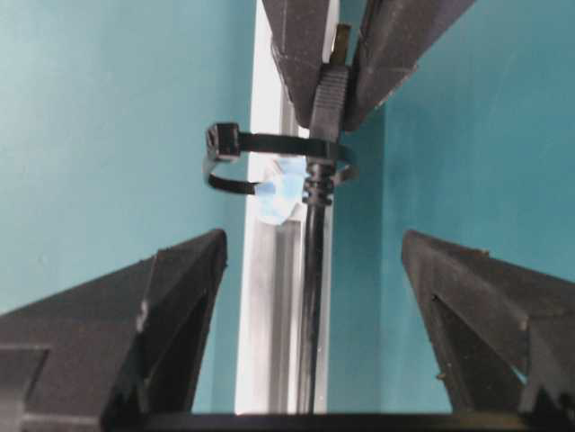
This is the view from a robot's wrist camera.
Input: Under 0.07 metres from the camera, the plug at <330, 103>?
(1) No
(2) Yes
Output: (1)
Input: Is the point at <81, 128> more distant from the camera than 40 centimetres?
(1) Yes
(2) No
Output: (2)
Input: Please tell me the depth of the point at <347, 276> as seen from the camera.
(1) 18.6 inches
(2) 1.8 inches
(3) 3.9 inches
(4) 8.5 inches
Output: (4)
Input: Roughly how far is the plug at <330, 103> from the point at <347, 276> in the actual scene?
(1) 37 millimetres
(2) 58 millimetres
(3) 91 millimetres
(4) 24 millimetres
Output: (3)
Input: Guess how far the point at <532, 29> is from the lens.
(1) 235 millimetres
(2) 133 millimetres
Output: (1)
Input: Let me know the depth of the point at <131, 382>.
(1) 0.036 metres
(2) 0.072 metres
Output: (2)
